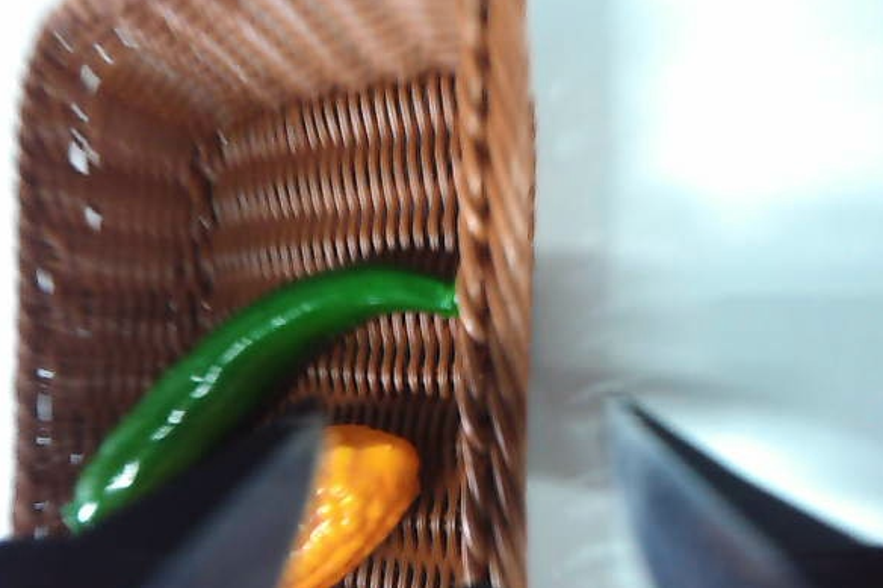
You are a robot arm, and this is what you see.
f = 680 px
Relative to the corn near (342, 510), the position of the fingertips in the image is higher.
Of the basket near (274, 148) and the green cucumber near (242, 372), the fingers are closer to the green cucumber.
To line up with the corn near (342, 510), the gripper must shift left.
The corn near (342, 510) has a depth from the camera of 9 cm.
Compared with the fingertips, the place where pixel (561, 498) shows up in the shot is lower.
